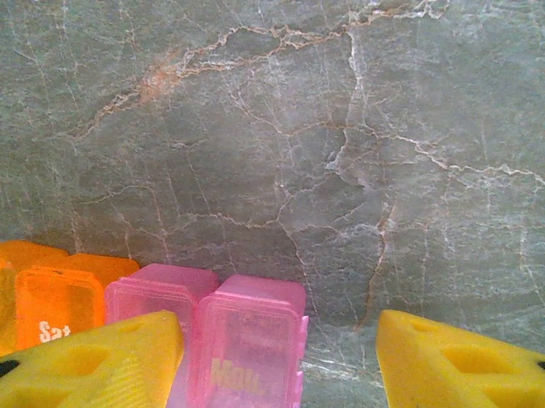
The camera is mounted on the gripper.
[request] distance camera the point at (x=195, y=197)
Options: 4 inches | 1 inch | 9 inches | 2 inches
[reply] 4 inches
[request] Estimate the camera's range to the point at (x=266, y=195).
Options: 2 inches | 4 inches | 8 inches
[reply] 4 inches
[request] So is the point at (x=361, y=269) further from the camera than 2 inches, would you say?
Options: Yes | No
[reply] Yes
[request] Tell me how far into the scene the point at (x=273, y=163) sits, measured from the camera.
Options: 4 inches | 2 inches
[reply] 4 inches
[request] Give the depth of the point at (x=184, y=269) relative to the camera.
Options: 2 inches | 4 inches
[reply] 4 inches
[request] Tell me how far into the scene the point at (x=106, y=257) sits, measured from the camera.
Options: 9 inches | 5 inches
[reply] 5 inches
